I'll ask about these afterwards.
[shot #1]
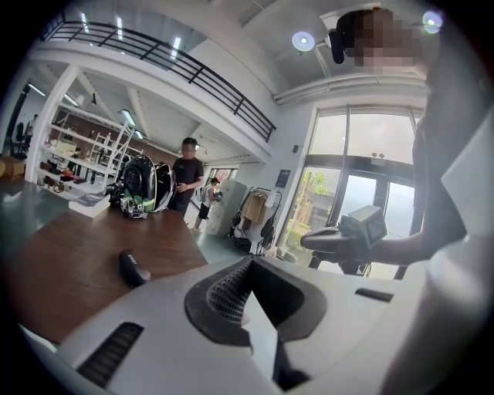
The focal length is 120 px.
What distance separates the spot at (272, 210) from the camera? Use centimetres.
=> 263 cm
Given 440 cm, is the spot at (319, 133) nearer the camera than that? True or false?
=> True
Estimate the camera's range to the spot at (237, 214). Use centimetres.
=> 311 cm
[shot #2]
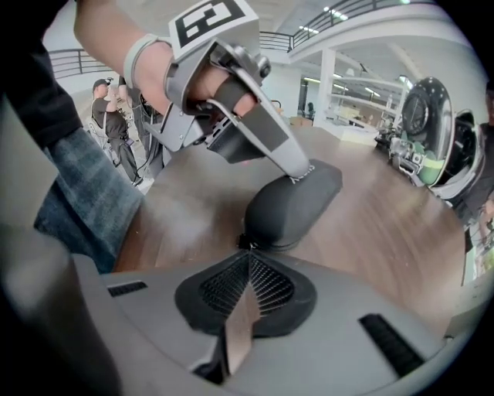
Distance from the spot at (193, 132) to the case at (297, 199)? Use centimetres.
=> 12 cm
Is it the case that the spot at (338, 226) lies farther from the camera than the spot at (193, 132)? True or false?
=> True
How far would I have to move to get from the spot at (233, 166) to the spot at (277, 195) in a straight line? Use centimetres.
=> 16 cm
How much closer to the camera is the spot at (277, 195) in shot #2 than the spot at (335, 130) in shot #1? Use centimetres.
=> 228 cm
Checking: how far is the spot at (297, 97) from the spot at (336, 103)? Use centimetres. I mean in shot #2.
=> 268 cm
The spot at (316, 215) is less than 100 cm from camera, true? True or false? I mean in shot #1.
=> False
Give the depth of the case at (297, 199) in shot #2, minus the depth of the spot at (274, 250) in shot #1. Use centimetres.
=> -228 cm
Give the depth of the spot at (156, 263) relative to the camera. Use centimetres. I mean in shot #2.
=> 11 cm
